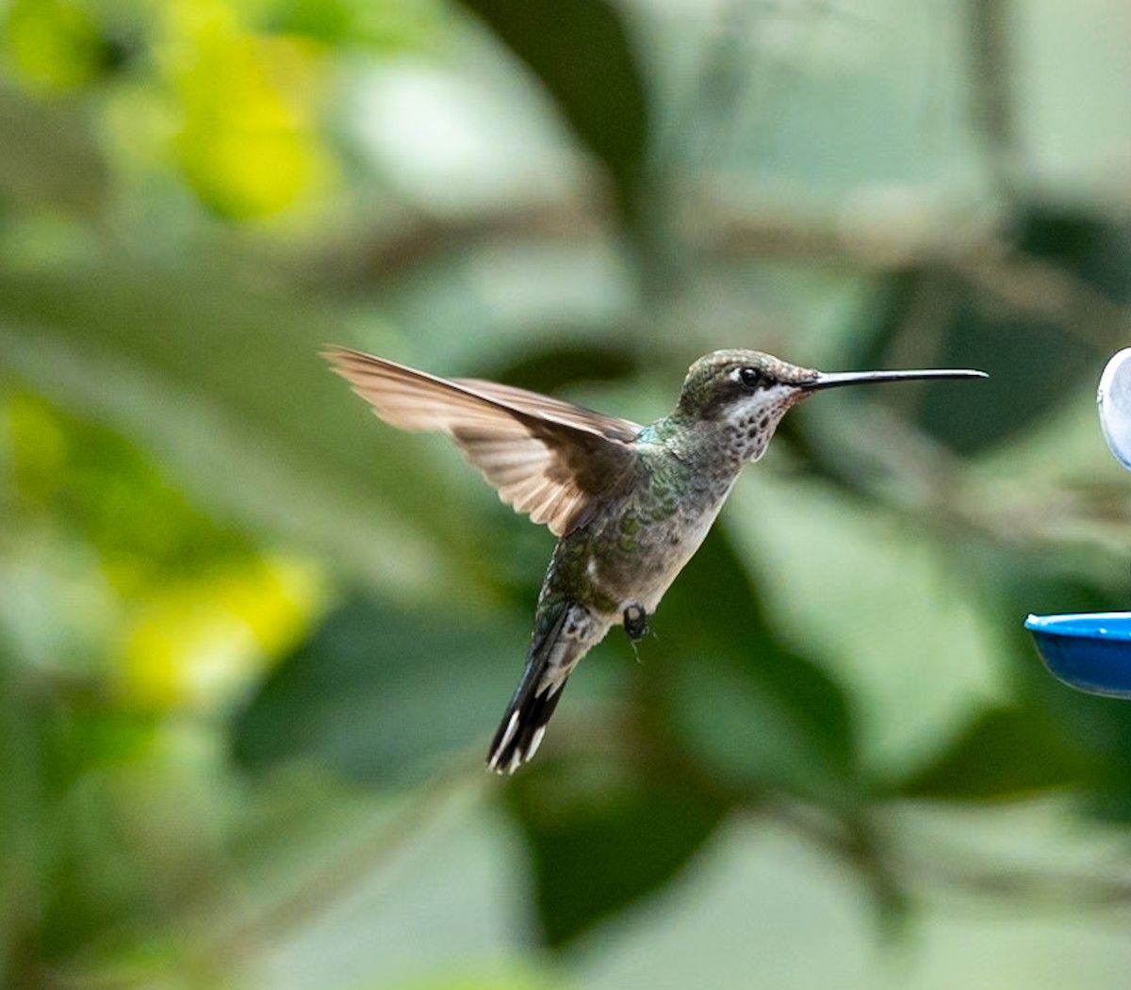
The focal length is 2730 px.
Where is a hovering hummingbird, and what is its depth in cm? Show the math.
Pixel: (599, 492)
Edges: (532, 519), (984, 374)
Apparent size = sqrt((984 - 532)^2 + (519 - 374)^2) = 475 px
True size: about 7.8 cm
Distance from the camera = focal length * true size / apparent size = 2730 * 7.8 / 475 = 44.8 cm
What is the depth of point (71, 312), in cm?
68.2
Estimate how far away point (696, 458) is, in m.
0.451
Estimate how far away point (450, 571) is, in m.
0.662
